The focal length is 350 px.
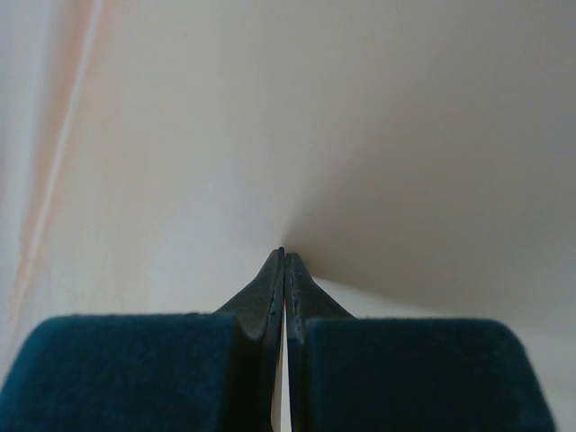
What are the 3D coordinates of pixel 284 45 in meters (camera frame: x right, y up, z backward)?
(-0.002, 0.059, -0.123)

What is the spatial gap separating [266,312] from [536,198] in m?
0.086

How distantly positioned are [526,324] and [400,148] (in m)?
0.071

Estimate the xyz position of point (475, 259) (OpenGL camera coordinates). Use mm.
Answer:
(62, -15, -117)

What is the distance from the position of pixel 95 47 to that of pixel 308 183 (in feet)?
0.394

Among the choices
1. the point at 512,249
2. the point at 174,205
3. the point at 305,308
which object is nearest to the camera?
the point at 305,308

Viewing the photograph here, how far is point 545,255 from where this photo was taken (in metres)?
0.107

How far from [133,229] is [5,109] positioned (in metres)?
0.112

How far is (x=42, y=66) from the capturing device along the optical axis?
183mm

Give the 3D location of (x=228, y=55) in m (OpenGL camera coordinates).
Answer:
(-0.023, 0.061, -0.134)

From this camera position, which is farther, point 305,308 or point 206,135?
point 206,135

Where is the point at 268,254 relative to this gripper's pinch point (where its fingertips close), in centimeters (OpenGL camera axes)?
(-0.7, 0.2, -0.4)

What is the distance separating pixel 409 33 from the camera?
0.346 feet

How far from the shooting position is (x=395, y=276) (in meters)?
0.131

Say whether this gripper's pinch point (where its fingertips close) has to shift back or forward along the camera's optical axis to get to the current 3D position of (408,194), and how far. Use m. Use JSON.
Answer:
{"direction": "back", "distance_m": 0.029}

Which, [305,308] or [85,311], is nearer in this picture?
[305,308]

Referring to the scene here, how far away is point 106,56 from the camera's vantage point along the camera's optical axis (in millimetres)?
161

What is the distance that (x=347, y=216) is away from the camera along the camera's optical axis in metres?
0.132

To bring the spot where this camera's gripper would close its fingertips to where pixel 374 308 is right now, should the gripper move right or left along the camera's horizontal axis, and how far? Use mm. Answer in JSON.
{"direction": "right", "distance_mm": 35}

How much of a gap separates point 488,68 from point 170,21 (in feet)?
0.387

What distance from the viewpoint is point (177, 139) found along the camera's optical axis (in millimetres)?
157

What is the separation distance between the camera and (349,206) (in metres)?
0.131

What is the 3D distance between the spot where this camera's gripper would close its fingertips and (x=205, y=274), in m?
0.048

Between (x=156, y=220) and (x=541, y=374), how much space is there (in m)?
0.172

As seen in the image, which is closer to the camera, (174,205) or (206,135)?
(206,135)

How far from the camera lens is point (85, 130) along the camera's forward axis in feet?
0.598

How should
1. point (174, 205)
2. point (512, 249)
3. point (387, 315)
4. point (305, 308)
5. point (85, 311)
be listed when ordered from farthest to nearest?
1. point (85, 311)
2. point (174, 205)
3. point (387, 315)
4. point (512, 249)
5. point (305, 308)
